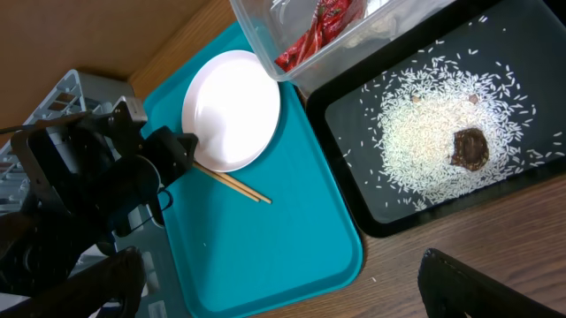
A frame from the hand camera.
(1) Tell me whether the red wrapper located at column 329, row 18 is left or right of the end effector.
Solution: right
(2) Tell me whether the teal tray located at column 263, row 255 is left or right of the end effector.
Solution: left
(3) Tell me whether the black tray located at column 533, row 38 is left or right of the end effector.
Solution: right
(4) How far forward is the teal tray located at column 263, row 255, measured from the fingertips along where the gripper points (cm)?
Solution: roughly 24.2 cm
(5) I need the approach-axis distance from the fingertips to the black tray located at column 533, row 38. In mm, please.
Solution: roughly 235 mm
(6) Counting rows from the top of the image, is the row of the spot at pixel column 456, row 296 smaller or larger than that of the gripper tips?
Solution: larger
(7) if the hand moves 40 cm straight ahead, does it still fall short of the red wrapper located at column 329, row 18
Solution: no
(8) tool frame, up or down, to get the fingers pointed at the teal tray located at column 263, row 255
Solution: down
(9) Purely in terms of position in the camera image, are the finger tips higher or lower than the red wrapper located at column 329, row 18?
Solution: lower
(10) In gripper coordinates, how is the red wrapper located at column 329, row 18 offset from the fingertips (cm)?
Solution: 5.3 cm right, 8.0 cm up, 28.8 cm forward
